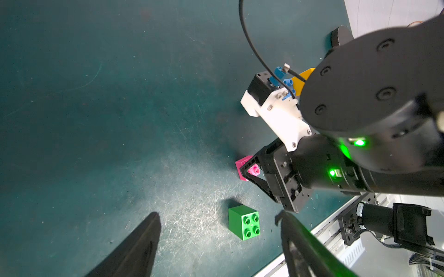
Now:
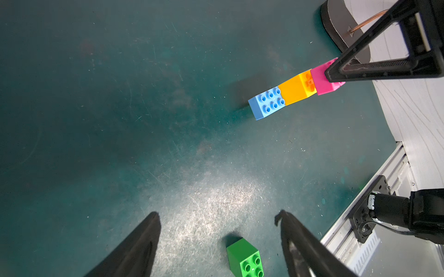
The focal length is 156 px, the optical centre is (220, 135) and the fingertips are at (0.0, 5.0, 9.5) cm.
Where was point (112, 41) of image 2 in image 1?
[164, 14]
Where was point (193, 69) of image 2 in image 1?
[222, 53]
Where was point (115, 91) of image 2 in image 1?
[160, 52]
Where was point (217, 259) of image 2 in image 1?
[219, 215]
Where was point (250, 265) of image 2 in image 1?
[250, 220]
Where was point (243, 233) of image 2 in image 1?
[244, 201]
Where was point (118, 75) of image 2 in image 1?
[165, 41]
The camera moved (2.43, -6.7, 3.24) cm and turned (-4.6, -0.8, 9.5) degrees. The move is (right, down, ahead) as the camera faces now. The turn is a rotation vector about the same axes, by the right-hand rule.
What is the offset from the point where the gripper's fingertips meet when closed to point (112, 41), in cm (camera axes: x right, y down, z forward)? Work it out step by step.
In image 1: (164, 14)
Lens distortion: small, but non-square pixels can throw off triangulation
Depth by eye ≈ 19.9 cm
Right of the camera ≈ -13.8 cm
Down from the camera ≈ -11.3 cm
Offset = (right, down, depth) − fingertips = (-13.8, -11.3, 19.9) − (0.0, 5.0, 9.5) = (-13.8, -16.3, 10.4) cm
Would the fingertips close on that exact spot? no
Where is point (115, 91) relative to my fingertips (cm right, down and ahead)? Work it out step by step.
In image 1: (160, 52)
Lens distortion: small, but non-square pixels can throw off triangulation
Depth by eye ≈ 19.3 cm
Right of the camera ≈ -13.0 cm
Down from the camera ≈ -5.1 cm
Offset = (right, down, depth) − fingertips = (-13.0, -5.1, 19.3) − (0.0, 5.0, 9.5) = (-13.0, -10.1, 9.8) cm
Would the fingertips close on that exact spot? no
